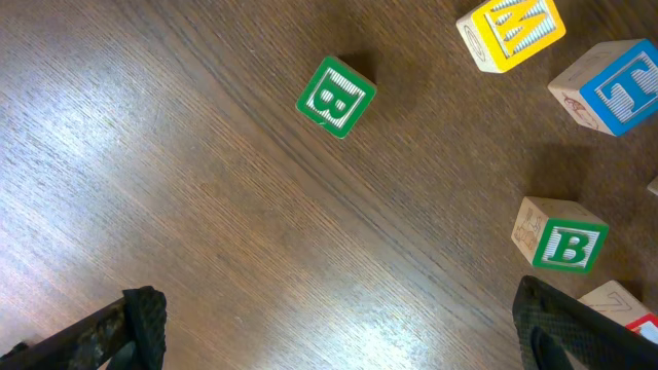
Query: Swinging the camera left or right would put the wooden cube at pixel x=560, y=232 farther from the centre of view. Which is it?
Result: Left
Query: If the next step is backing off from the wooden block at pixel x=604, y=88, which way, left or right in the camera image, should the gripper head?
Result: Left
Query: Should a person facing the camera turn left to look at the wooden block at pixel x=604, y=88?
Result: Yes
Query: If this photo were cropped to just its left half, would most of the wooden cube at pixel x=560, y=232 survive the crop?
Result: No
